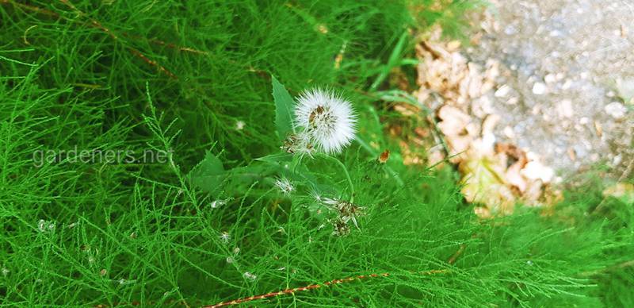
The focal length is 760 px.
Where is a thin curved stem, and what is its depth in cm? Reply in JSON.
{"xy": [345, 172], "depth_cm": 34.9}
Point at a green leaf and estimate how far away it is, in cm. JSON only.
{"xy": [282, 109], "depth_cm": 37.3}
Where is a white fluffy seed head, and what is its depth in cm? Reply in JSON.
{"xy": [326, 120], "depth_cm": 34.9}
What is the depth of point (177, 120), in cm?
48.8
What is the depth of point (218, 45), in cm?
49.3
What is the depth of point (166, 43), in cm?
48.1
